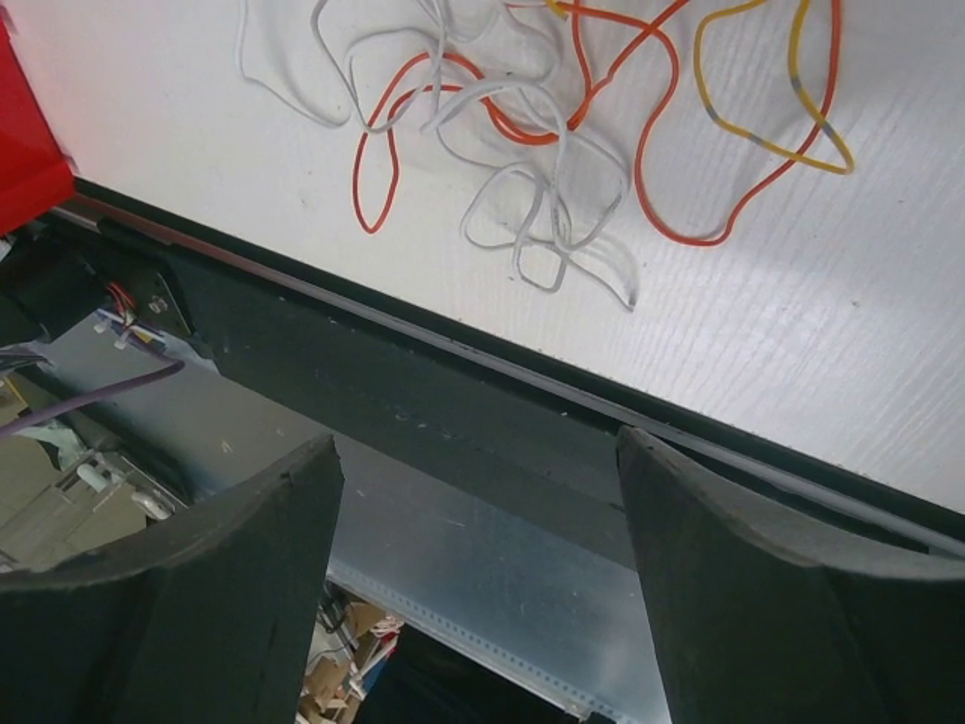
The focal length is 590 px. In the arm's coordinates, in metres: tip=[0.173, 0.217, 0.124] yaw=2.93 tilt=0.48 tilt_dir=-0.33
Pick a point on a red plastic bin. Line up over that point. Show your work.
Red plastic bin: at (35, 172)
Where the gripper would land: (623, 213)
Offset right in the picture: about -0.355 m
Offset up in the picture: about -0.056 m, after correcting for the viewing angle (in raw pixels, the point is above the landing spot)
Picture right, in the arm's axes = (cos(yaw), sin(yaw)) = (cos(2.93), sin(2.93)) = (-0.978, 0.210)
Picture up, in the arm's axes = (-sin(yaw), cos(yaw)) = (-0.210, -0.978)
Move = offset right * picture right + offset up * picture up = -0.355 * (-0.978, 0.210) + (-0.056) * (-0.210, -0.978) = (0.359, -0.020) m
Target = tip + move = (0.173, 0.217) + (0.359, -0.020) = (0.532, 0.197) m
Distance to move = sqrt(0.359^2 + (-0.020)^2) = 0.360 m
Lined up before the move (within 0.02 m)? 0.360 >= 0.02, so no
